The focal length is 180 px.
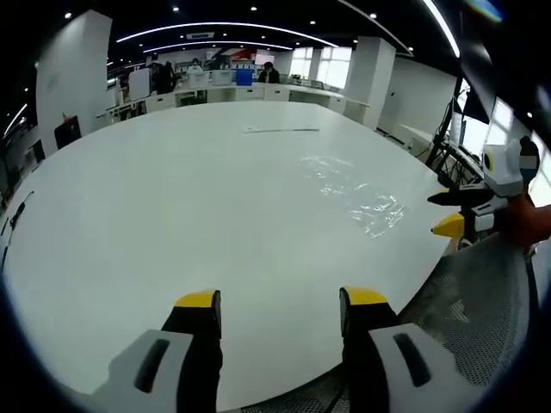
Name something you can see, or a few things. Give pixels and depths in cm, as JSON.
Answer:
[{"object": "bag", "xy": [353, 194], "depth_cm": 35.3}, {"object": "thin strip", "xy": [280, 130], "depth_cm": 58.7}]

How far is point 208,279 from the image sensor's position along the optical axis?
0.19 meters

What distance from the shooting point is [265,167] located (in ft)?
1.26

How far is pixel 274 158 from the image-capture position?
0.42m

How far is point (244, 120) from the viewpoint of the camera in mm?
638

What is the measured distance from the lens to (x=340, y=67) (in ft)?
12.15

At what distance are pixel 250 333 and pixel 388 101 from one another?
5.05 meters

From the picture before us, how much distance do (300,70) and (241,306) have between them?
21.366 ft

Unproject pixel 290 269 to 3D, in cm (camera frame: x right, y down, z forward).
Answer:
(1.3, 7.5, 21.3)

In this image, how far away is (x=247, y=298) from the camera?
0.18m

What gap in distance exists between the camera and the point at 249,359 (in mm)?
128

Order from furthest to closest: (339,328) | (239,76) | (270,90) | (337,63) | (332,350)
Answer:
(337,63)
(270,90)
(239,76)
(339,328)
(332,350)

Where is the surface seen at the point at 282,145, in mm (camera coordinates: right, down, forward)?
(7, -170, 481)

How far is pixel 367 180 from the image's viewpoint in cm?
40.7

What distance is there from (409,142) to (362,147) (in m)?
1.89

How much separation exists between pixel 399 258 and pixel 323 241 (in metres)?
0.14

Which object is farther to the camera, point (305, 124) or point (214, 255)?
point (305, 124)

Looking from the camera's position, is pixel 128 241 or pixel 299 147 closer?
pixel 128 241
